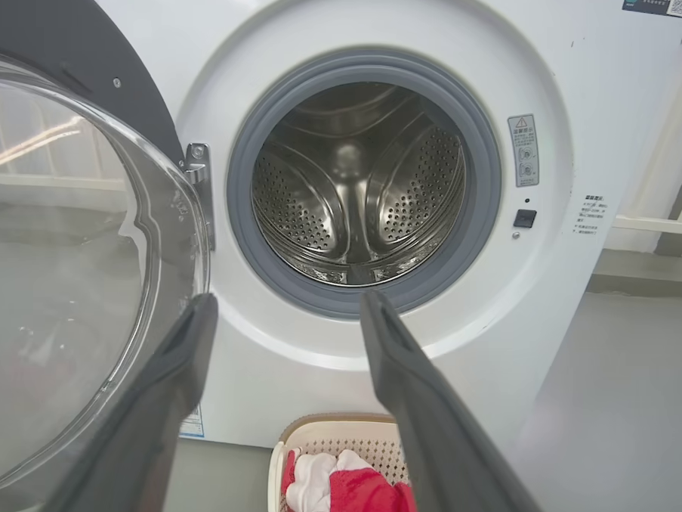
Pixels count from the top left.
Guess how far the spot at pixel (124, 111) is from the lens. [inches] 11.7 in, roughly.
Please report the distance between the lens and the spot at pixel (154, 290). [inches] The spot at pixel (154, 290) sits about 13.7 in away.
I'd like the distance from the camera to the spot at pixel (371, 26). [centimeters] Maybe 39.3 cm.
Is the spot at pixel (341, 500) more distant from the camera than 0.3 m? Yep.
